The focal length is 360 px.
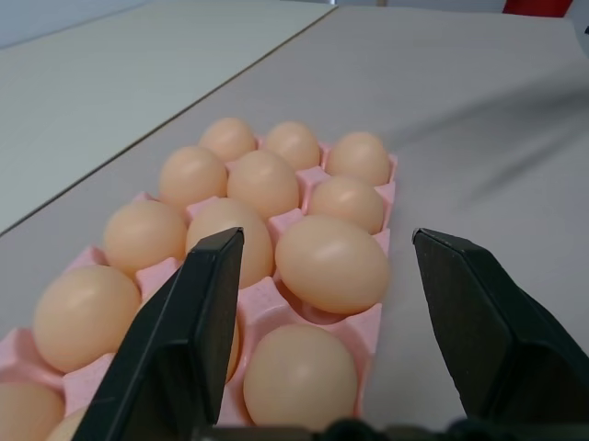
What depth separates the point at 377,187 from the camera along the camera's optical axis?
20.0 centimetres

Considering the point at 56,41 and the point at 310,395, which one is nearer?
the point at 310,395

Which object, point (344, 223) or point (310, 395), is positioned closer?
point (310, 395)

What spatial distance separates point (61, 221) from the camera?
9.02 inches

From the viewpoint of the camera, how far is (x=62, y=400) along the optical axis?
11.9 cm

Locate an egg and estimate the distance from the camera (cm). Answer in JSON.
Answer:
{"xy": [299, 377], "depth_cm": 10.6}

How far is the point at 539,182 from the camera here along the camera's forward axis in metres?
0.245

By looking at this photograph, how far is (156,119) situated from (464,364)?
1.088ft

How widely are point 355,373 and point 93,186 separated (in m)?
0.227

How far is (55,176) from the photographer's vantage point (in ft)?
0.877

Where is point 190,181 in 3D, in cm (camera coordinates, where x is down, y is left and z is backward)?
(-2.2, 5.6, -19.2)

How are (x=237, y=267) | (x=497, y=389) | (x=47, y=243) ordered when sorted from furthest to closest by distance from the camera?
(x=47, y=243) → (x=237, y=267) → (x=497, y=389)

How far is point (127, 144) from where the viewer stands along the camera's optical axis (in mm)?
301

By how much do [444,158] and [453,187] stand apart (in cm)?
3.7

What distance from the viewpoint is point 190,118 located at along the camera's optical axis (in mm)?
337

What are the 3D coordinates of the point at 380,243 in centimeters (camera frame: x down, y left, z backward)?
(1.0, -3.8, -16.3)

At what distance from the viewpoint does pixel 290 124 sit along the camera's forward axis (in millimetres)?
229

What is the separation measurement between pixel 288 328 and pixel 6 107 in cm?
40.9
